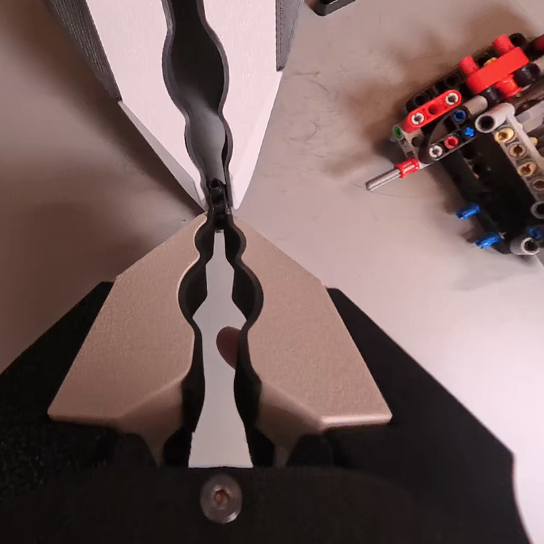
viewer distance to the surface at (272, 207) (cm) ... 18.4
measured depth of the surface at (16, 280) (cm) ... 18.0
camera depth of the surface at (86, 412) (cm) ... 6.2
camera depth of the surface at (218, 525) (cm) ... 4.9
